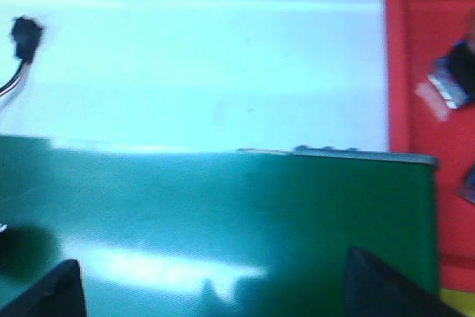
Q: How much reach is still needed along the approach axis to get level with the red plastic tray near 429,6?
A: 0.266 m
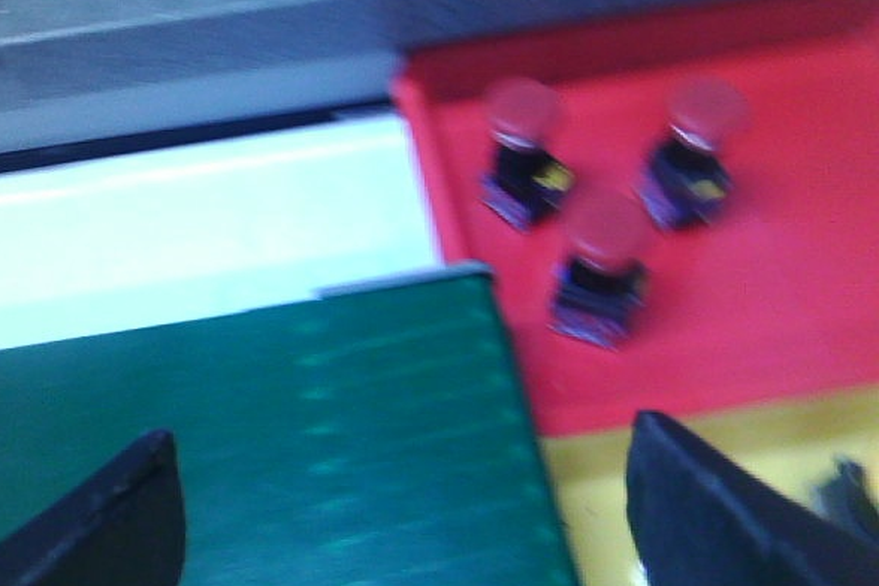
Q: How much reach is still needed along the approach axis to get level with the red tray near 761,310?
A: 0.247 m
